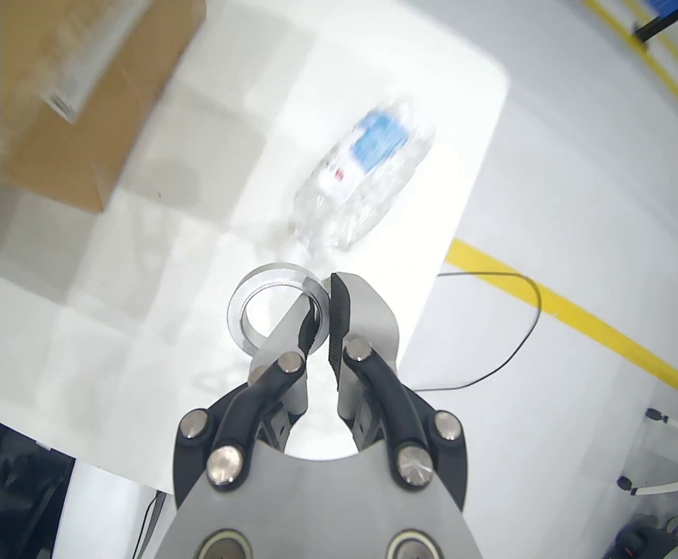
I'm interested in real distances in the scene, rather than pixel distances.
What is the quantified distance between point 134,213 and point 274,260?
0.469 feet

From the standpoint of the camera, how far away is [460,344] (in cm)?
97.4

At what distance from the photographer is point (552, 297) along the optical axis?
1.063 m

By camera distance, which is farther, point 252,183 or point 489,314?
point 489,314

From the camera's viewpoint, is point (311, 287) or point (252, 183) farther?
point (252, 183)

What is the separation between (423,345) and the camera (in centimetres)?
94.6

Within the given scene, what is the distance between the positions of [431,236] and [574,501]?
1636mm

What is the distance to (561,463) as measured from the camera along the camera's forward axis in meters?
1.061

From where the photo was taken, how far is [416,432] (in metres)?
0.061

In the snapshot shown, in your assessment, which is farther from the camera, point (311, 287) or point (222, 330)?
point (222, 330)

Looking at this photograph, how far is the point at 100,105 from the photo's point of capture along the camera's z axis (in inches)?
6.85

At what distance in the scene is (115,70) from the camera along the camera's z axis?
0.566ft

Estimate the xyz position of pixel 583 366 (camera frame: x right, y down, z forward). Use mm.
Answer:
(1095, 368, 1091)

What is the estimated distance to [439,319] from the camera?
96.0 cm

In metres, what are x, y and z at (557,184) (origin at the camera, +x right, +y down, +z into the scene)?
(0.979, -0.432, 1.083)

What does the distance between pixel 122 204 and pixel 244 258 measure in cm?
12.9

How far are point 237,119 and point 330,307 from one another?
0.245 m

